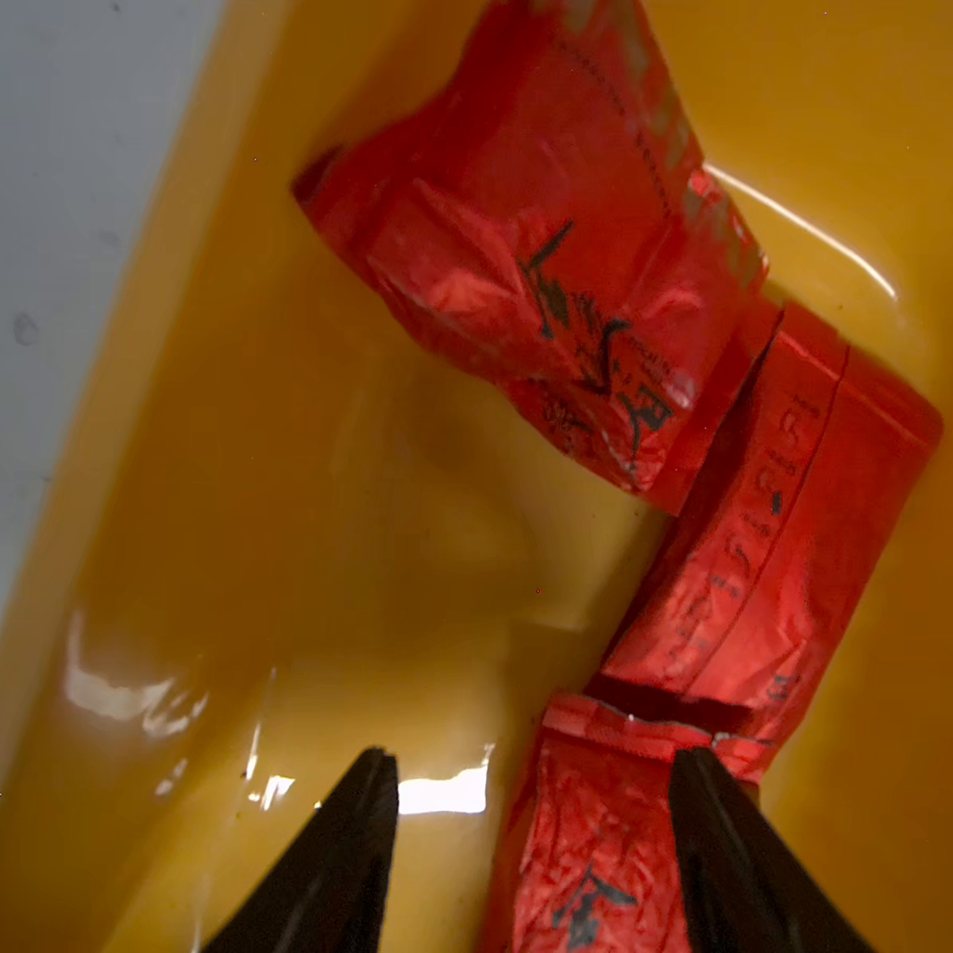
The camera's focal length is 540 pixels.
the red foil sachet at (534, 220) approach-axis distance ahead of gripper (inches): 1
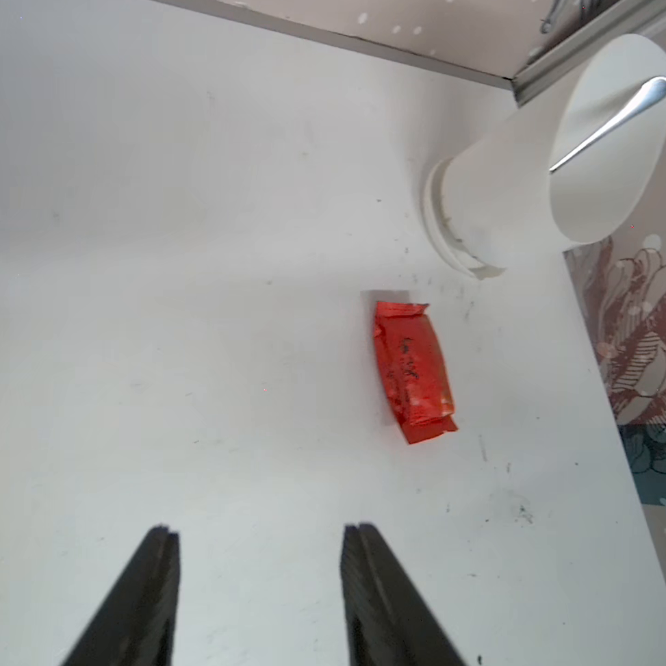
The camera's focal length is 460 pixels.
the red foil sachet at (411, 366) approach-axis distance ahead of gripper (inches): 9
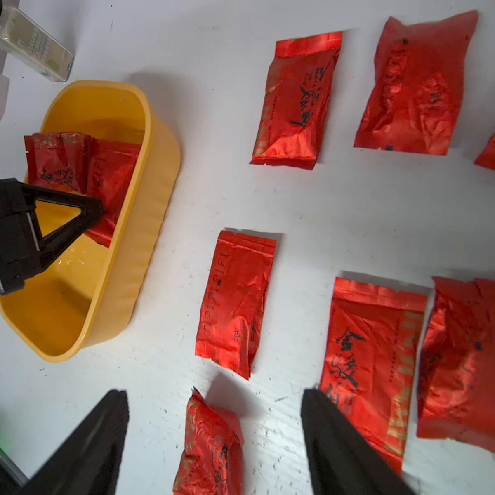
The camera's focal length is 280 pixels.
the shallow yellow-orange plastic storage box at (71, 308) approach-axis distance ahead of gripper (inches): 8
